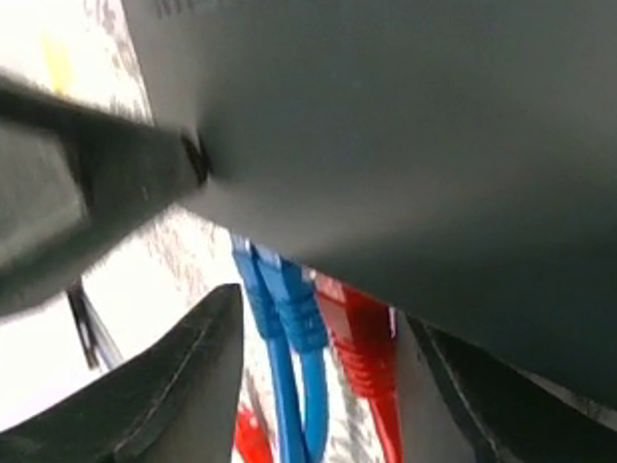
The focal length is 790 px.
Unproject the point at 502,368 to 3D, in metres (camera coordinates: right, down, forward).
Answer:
(0.025, 0.018, 0.101)

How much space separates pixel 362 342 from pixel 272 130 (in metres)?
0.05

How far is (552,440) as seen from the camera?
0.08 meters

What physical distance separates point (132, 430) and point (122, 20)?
0.22 m

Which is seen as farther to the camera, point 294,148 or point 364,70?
point 294,148

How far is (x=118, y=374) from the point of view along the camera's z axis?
3.97 inches

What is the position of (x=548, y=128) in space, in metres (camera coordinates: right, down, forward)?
(0.024, -0.010, 0.077)

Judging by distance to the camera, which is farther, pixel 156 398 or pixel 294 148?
pixel 294 148

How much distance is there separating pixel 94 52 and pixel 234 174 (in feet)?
0.67

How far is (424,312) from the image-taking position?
0.360 ft

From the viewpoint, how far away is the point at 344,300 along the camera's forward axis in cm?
15.1

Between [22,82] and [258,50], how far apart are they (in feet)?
0.24

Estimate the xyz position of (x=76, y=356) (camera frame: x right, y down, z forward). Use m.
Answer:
(-0.208, 0.112, 0.712)

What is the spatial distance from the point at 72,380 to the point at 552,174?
2.286ft

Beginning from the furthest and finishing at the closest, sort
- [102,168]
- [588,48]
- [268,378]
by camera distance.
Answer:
[268,378] > [102,168] > [588,48]

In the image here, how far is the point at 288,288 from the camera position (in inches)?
6.72

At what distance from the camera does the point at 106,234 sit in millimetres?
166

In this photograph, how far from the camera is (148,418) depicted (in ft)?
0.28

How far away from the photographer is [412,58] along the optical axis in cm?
9.1

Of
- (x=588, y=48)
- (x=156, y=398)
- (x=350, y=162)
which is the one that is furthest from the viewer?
(x=350, y=162)

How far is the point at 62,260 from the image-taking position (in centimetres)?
17.1

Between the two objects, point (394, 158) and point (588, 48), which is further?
point (394, 158)

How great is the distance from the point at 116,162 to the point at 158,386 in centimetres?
7.7
